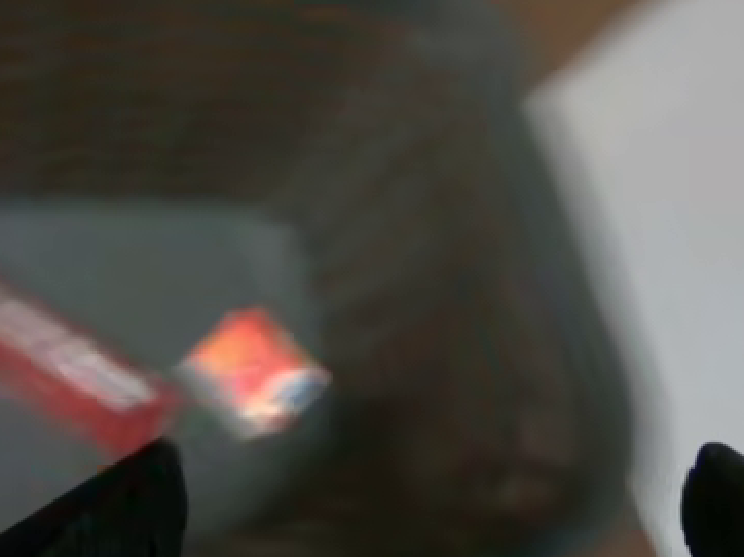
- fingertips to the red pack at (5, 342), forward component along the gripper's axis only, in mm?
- 252 millimeters
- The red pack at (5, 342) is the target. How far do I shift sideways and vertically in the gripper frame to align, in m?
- left 0.249 meters, down 0.151 meters
